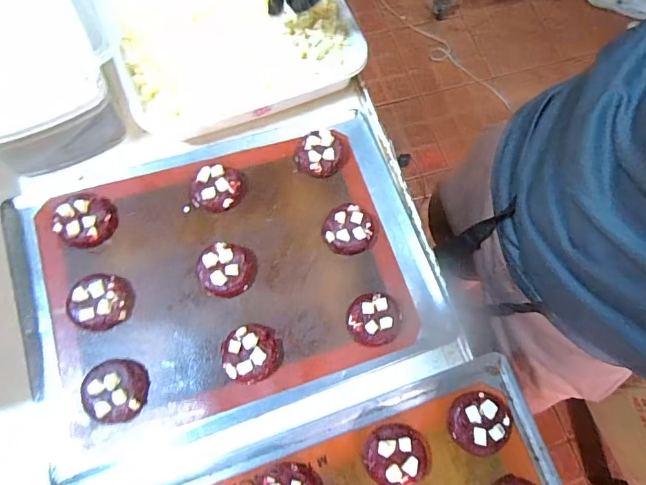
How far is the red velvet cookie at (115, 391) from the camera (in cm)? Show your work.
Endpoints: (80, 390), (149, 390)
Actual span ≈ 7.2 cm
Span in the image = 149 − 80 = 69 px
Focal length ≈ 430 px
Distance from the camera = focal length × actual span / span in the image = 430 × 7.2 / 69 = 44.9 cm
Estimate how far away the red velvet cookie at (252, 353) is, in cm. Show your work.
Endpoints: (220, 353), (283, 353)
Actual span ≈ 6.8 cm
Span in the image = 283 − 220 = 63 px
Distance from the camera = focal length × actual span / span in the image = 430 × 6.8 / 63 = 46.4 cm
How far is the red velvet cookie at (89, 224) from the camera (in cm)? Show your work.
Endpoints: (51, 220), (118, 220)
Actual span ≈ 7.8 cm
Span in the image = 118 − 51 = 67 px
Distance from the camera = focal length × actual span / span in the image = 430 × 7.8 / 67 = 50.1 cm
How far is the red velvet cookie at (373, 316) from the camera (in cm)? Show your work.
Endpoints: (346, 319), (401, 319)
Actual span ≈ 6.3 cm
Span in the image = 401 − 346 = 55 px
Distance from the camera = focal length × actual span / span in the image = 430 × 6.3 / 55 = 49.3 cm
